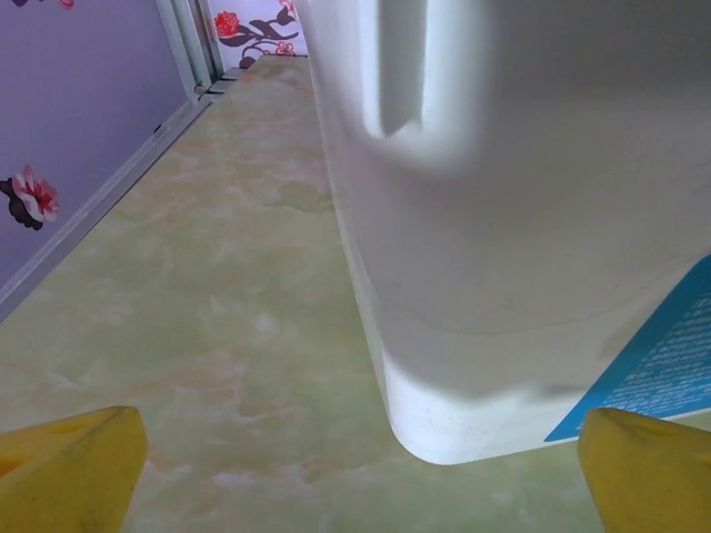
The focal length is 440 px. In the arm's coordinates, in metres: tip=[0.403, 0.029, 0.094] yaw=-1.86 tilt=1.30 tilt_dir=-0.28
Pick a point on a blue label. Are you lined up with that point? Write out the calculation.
Blue label: pixel (656, 368)
Where the gripper would land if lowered vertically: (366, 513)
Gap right in the image: about 0.074 m
Gap up in the image: about 0.014 m
Image right, in the arm's axes = (cos(yaw), sin(yaw)) = (cos(-1.86), sin(-1.86)) = (-0.285, -0.958)
Image up, in the arm's axes = (-sin(yaw), cos(yaw)) = (0.958, -0.285)
Move = gap right * image right + gap up * image up = 0.074 * (-0.285, -0.958) + 0.014 * (0.958, -0.285) = (-0.008, -0.075) m
Goal = tip + move = (0.403, 0.029) + (-0.008, -0.075) = (0.395, -0.046) m
Distance to move = sqrt((-0.008)^2 + (-0.075)^2) = 0.075 m
Lined up (within 0.02 m)? 0.075 >= 0.02, so no
